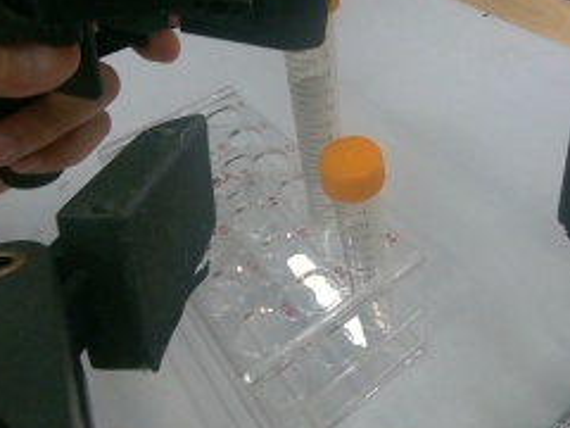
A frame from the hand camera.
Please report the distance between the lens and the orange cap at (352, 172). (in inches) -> 6.3
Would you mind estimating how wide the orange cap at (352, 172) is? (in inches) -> 0.8
